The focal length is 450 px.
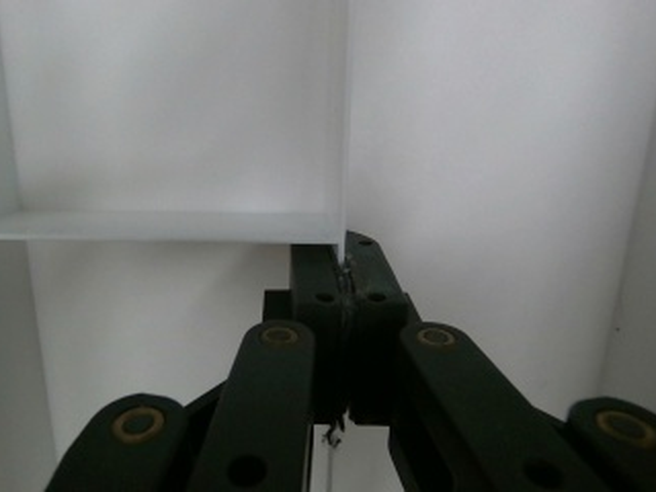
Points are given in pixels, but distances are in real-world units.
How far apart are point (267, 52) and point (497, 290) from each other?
11.6 centimetres

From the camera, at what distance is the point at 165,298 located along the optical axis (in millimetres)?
159

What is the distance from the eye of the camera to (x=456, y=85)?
145 mm

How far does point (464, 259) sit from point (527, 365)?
0.167 feet

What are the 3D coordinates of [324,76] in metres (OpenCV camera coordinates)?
(-0.001, -0.054, 0.140)

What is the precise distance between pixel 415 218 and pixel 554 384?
8.8cm

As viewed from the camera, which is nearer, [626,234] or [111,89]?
[111,89]

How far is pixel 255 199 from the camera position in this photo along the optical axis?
15.4 centimetres

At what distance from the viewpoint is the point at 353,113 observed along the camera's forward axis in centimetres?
14.8

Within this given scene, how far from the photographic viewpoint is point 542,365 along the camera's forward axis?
0.178 metres

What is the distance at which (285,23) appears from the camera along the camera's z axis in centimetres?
13.4

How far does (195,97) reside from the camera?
0.141m

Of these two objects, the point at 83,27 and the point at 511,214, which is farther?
the point at 511,214

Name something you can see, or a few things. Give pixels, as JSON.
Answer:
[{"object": "cross partition", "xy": [144, 226]}, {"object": "thin white divider", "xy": [341, 124]}]

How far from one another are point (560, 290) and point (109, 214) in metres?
0.164

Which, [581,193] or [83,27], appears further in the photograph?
[581,193]

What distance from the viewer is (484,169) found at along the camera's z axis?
0.512ft

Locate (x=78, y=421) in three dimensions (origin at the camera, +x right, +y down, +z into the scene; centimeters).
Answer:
(-10.0, 7.0, 16.9)
